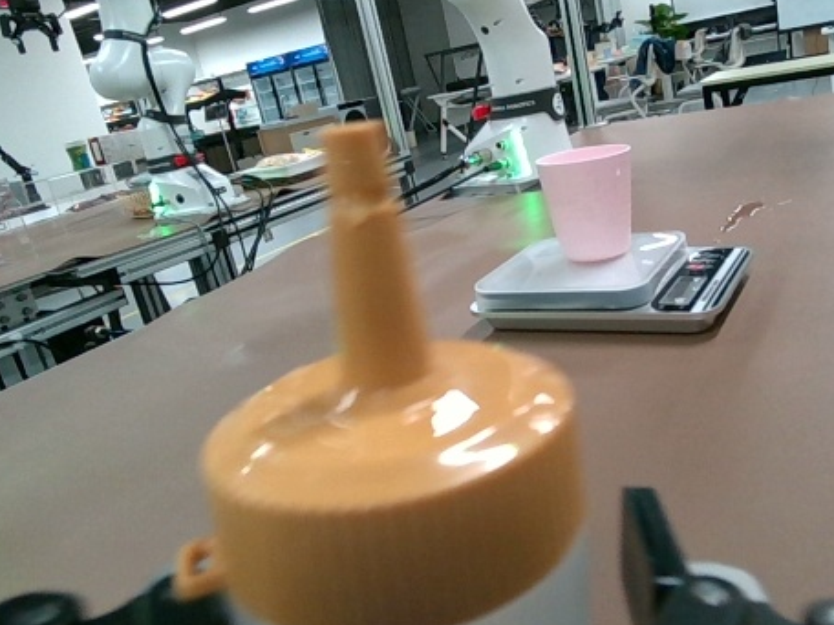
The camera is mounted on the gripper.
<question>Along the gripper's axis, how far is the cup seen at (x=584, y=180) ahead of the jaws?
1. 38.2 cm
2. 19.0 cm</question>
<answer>1</answer>
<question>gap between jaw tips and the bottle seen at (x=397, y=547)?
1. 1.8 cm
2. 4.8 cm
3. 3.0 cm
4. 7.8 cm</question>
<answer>4</answer>
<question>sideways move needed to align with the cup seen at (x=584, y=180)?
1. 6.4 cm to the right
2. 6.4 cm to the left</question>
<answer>1</answer>
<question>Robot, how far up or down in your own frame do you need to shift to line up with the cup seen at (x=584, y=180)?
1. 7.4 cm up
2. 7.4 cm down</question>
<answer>1</answer>
